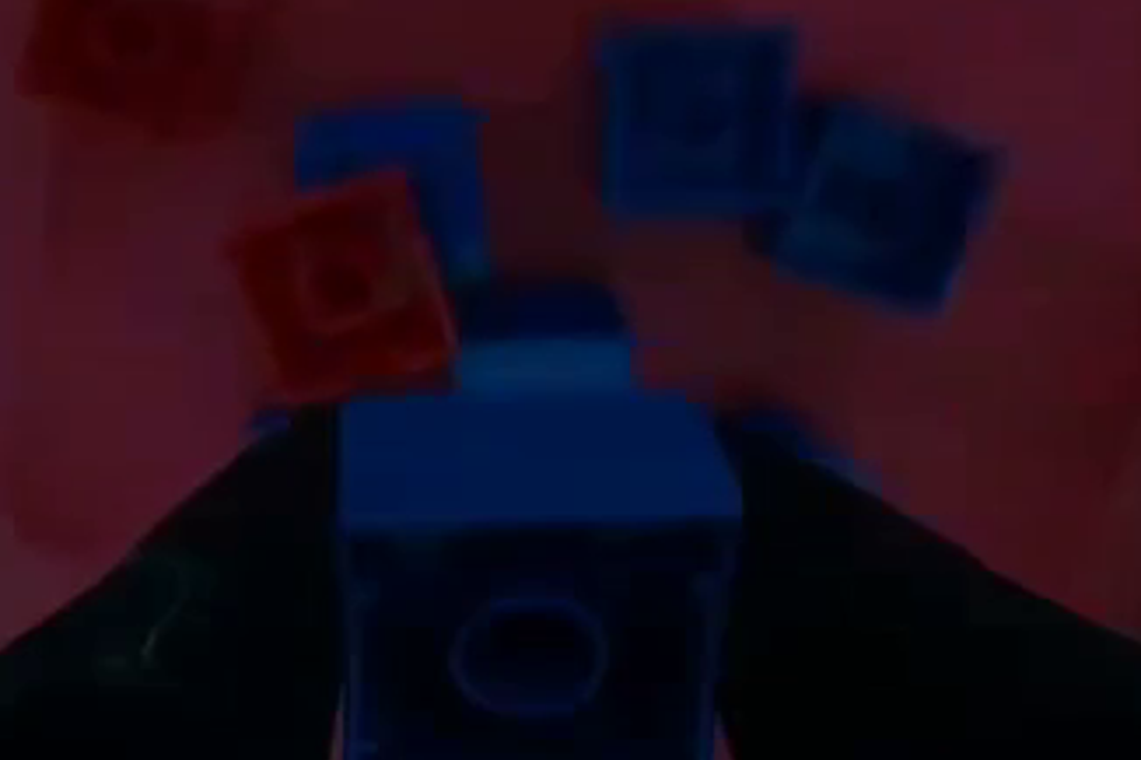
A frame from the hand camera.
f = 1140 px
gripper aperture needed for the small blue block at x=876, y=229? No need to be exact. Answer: It measures about 32 mm.
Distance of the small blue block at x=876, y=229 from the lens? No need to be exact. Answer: 201 mm from the camera.
